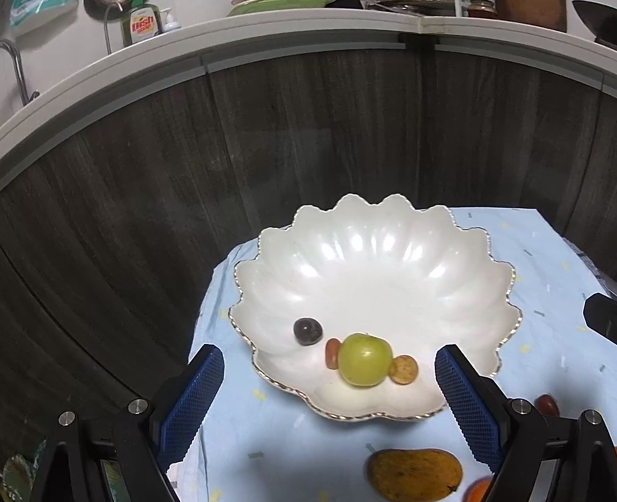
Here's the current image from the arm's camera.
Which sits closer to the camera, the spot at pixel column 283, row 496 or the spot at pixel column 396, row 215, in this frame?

the spot at pixel column 283, row 496

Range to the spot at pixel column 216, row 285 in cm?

36.5 centimeters

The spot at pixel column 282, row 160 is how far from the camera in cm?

45.7 centimeters

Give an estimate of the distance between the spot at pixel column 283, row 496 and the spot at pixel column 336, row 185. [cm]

50.3 centimeters

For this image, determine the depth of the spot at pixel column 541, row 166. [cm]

37.3 centimeters

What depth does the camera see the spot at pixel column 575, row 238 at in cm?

35.7 centimeters

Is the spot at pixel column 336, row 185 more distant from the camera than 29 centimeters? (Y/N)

Y

